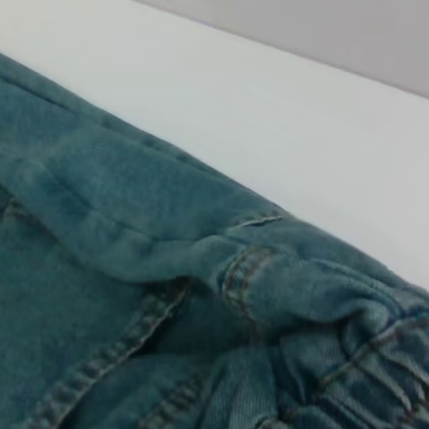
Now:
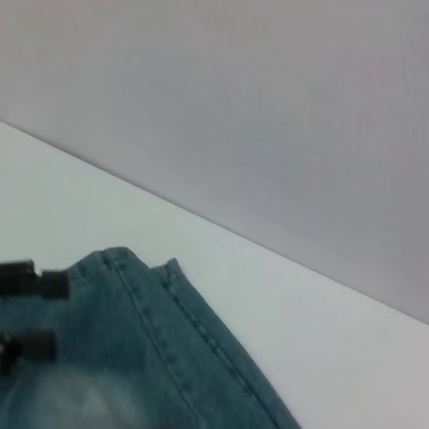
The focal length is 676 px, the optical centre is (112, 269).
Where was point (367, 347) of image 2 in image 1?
[184, 75]
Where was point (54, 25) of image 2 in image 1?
out of view
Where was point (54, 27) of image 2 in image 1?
out of view
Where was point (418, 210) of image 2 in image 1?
out of view
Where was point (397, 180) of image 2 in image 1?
out of view
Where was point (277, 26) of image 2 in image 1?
out of view
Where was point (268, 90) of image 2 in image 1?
out of view
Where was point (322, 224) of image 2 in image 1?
out of view
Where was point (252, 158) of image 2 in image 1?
out of view
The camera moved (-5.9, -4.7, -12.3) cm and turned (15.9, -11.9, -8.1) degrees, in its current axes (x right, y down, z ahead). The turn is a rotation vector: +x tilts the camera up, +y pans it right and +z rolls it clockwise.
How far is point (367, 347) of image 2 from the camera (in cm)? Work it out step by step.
Same point in image 1: (184, 75)
Lens distortion: small
With the camera's turn undone = (184, 75) rotated by (-15.9, 11.9, 8.1) degrees = (340, 285)
Disparity in y = 285 - 347 = -62 px
Pixels from centre = 285 - 269 = 16 px
Depth = (focal length · move down - pixels from centre · move ahead) / disparity = (676 · (-4.7) - 16 · (-12.3)) / (-62) = (-3177.2 - (-196.8)) / (-62) = -2980.4 / (-62) = 48.1 cm
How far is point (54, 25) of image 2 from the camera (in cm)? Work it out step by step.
Same point in image 1: out of view, so can't triangulate
Depth by eye ≈ 66.3 cm
